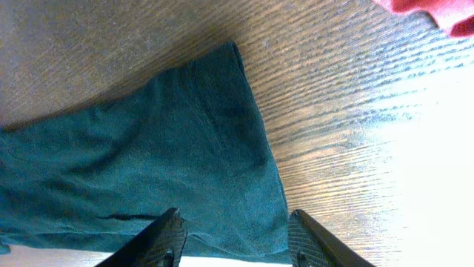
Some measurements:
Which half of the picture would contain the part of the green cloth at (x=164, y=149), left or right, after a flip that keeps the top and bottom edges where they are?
Right

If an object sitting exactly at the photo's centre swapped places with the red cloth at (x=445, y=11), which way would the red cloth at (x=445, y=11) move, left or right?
Left

